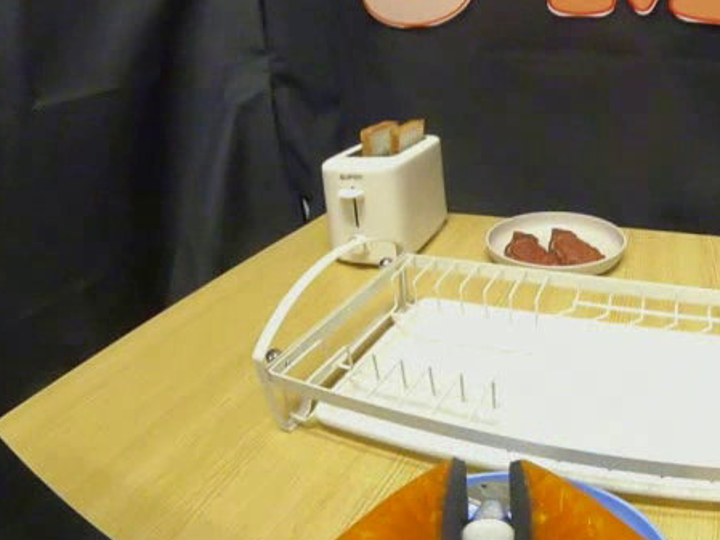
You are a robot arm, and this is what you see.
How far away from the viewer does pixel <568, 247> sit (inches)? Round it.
roughly 26 in
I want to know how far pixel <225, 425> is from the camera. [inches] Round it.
roughly 18 in
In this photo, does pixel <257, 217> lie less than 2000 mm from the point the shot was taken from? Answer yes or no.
yes
